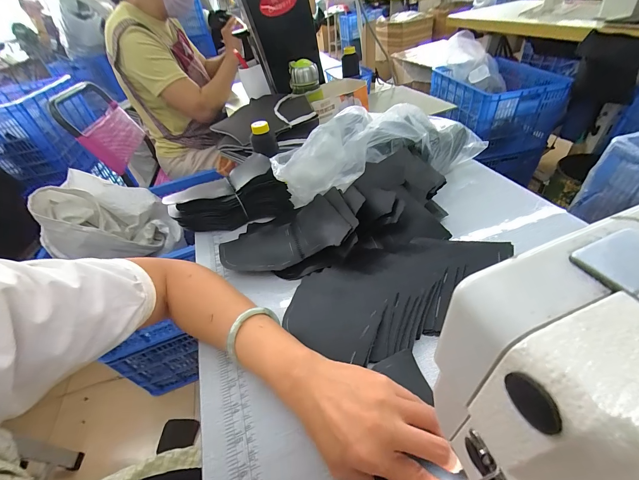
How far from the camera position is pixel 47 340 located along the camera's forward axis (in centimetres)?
21.3

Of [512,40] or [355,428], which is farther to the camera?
[512,40]

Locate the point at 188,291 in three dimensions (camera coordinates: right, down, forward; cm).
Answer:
(-14.5, 5.7, 31.0)

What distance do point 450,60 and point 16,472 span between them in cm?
193.2

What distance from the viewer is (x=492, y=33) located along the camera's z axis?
4.786 feet

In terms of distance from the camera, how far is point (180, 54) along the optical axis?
0.95 m

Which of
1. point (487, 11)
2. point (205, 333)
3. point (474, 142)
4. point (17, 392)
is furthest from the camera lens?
point (487, 11)

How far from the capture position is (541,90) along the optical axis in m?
1.13

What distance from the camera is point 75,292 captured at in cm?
22.7

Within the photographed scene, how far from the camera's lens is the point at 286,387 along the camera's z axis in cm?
24.3

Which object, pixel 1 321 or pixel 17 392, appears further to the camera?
pixel 17 392

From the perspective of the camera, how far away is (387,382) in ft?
0.76

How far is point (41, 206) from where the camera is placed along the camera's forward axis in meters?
0.76

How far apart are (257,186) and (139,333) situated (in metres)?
0.66

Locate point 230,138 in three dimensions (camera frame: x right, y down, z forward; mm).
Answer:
(-185, -210, 579)

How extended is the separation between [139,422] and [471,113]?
187.5 centimetres

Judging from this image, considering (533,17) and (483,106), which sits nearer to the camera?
(483,106)

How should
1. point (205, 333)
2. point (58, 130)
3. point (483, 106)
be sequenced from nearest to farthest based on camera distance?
point (205, 333) → point (483, 106) → point (58, 130)

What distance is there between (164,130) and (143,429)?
3.469 feet

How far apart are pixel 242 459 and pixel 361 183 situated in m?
0.34

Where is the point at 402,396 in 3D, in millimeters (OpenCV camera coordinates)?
(67, 125, 224)

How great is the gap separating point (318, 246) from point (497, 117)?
4.028 ft

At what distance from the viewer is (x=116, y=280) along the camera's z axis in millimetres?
266
